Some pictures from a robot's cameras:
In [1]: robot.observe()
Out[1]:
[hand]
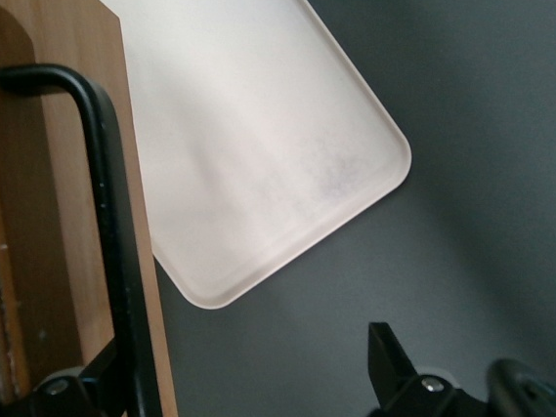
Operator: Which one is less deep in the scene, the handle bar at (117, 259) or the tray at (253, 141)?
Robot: the handle bar
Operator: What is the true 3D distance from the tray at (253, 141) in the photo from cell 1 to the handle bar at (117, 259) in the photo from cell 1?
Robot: roughly 10.8 in
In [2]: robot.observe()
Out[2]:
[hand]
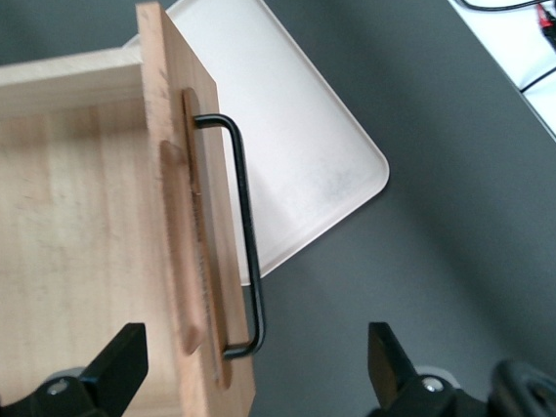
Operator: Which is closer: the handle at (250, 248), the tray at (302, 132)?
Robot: the handle
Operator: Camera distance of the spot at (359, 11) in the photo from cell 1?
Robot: roughly 13.9 in
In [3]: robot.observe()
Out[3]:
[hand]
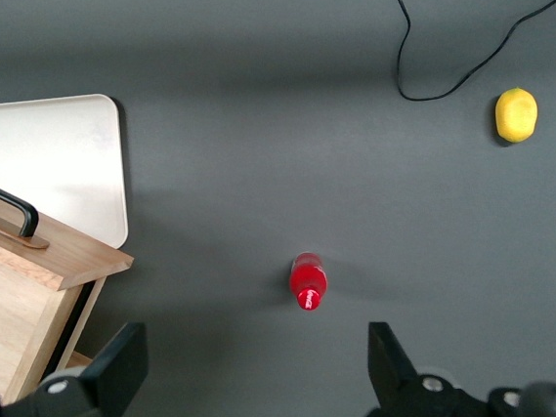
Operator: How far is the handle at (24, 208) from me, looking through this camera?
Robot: roughly 15.0 in
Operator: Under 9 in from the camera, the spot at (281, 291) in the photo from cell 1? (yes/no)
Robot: no
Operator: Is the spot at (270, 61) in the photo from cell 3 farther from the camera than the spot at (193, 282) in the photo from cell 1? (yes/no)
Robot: yes
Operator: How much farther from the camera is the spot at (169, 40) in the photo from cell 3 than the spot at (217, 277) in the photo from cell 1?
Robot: 9.3 in
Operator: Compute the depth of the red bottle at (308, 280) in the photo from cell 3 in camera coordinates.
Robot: roughly 19.0 in
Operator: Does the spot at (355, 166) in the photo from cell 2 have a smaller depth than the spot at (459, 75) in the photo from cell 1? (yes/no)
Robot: no
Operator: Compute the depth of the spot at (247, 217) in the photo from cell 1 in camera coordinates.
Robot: roughly 15.0 in
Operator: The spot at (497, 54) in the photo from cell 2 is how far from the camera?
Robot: roughly 19.0 in
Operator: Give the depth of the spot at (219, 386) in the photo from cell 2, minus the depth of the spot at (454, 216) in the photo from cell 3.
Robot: -14.4 in
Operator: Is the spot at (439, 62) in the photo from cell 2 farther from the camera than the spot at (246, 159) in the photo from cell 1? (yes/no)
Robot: yes
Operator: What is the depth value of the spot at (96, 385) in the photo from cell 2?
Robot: roughly 4.2 in
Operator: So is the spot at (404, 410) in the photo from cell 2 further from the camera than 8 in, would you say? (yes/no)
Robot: no
